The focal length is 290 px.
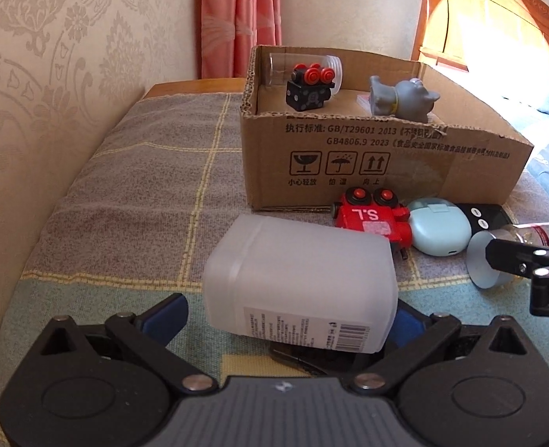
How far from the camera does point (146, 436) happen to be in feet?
0.13

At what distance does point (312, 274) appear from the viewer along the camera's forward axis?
4.51 inches

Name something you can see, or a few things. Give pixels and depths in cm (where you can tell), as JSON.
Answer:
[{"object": "mint case", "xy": [437, 232], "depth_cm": 18.2}, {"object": "red toy", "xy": [372, 218], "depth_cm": 17.7}, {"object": "black-and-red toy", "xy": [310, 86], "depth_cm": 29.5}, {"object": "white plastic bottle", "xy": [302, 281], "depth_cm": 11.2}, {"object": "clear jar", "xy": [282, 68]}, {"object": "cardboard box", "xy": [365, 167], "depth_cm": 19.0}]

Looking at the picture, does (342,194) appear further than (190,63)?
No

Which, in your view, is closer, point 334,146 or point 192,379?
point 192,379

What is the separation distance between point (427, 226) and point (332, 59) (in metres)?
0.25

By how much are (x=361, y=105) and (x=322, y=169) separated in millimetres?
194

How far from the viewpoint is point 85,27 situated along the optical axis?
21.5 centimetres

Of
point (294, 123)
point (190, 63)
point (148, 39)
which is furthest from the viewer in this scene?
point (190, 63)

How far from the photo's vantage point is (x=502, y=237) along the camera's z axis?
0.488ft

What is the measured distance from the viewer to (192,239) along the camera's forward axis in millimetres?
200

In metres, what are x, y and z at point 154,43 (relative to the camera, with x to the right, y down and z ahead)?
(-0.221, -0.326, 0.426)

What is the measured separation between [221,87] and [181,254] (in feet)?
1.01

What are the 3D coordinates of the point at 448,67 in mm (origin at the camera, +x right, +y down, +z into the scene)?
(815, -742, 1058)

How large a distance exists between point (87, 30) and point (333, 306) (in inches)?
14.11

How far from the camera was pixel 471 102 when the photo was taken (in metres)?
0.26

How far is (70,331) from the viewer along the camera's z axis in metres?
0.07

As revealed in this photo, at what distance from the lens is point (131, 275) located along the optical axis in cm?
17.6
